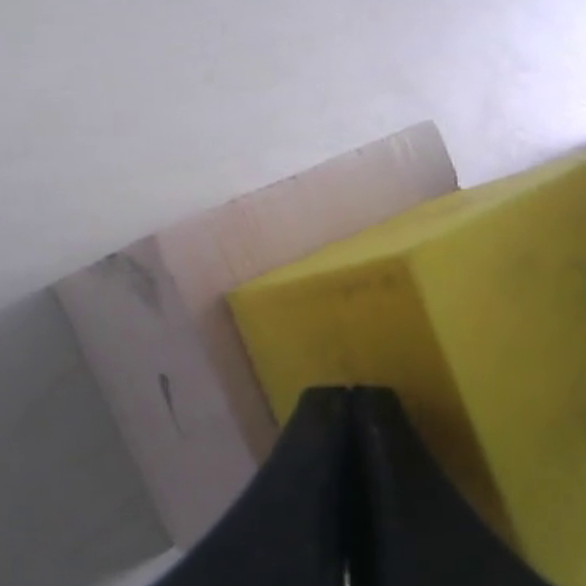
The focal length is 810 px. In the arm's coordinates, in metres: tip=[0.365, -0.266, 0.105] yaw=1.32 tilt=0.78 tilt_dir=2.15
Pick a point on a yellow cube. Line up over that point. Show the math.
Yellow cube: pixel (527, 308)
Where the gripper would land: (202, 431)
Offset right in the picture ≈ 0.019 m
Offset up in the picture ≈ 0.020 m
Picture right, in the arm's axes = (cos(yaw), sin(yaw)) = (cos(1.32), sin(1.32)) = (0.248, 0.969)
Picture up, in the arm's axes = (-sin(yaw), cos(yaw)) = (-0.969, 0.248)
Move = offset right · picture right + offset up · picture up = 0.019 · (0.248, 0.969) + 0.020 · (-0.969, 0.248) = (-0.015, 0.023) m
Target = tip + move = (0.365, -0.266) + (-0.015, 0.023) = (0.350, -0.243) m
Distance to move = √((-0.015)² + 0.023²) = 0.027 m
Lined up before the move (within 0.02 m)? 0.027 ≥ 0.02, so no
